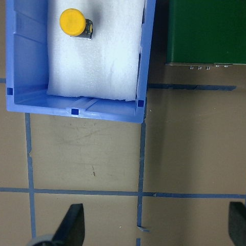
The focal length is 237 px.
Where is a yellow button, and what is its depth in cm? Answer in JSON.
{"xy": [73, 22], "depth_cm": 35.6}
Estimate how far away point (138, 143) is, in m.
0.49
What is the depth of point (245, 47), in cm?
39.1
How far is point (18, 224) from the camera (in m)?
0.53
